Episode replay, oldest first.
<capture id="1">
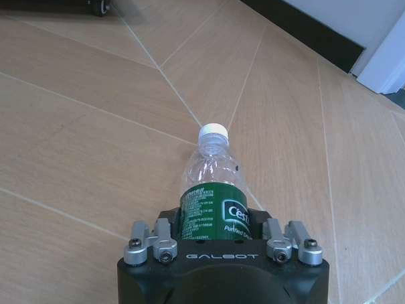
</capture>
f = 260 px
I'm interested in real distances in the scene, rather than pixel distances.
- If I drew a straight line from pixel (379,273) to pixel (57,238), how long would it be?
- about 29.6 cm
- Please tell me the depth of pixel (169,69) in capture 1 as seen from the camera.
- about 43.7 cm
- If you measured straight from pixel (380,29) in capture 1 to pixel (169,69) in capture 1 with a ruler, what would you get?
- about 43.6 cm
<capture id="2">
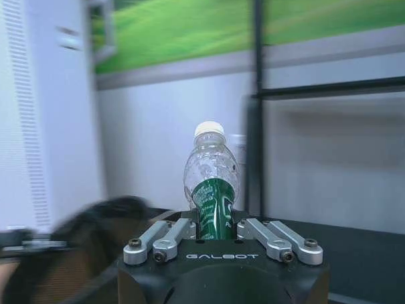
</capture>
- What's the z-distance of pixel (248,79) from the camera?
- about 105.1 cm
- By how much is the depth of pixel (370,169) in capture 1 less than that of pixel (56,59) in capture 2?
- 54.8 cm
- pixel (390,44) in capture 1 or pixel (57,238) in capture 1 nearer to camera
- pixel (57,238) in capture 1
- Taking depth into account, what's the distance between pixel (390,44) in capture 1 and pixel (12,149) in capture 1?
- about 65.2 cm
